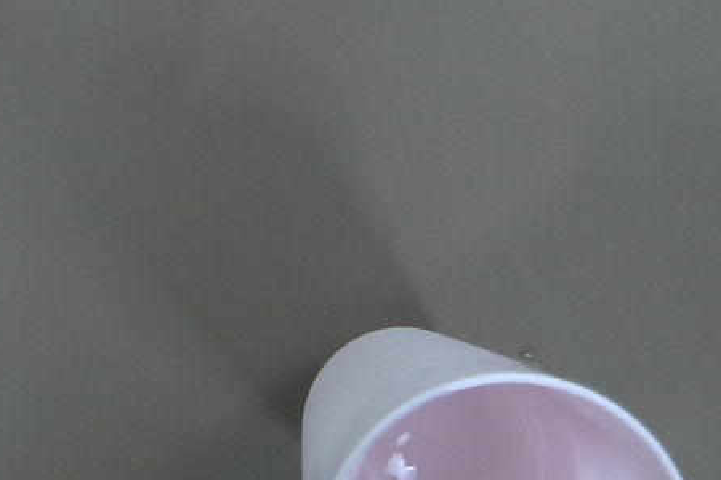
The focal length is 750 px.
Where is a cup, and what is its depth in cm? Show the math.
Position in the image: (428, 426)
Edges: (303, 424), (641, 424)
Size in the image = 641 − 303 = 338 px
Real size ≈ 9.3 cm
Distance = focal length × real size ÷ size in the image = 750 × 9.3 ÷ 338 = 20.6 cm
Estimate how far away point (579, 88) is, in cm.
23.9
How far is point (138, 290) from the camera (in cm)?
23.3
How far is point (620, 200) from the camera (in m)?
0.239
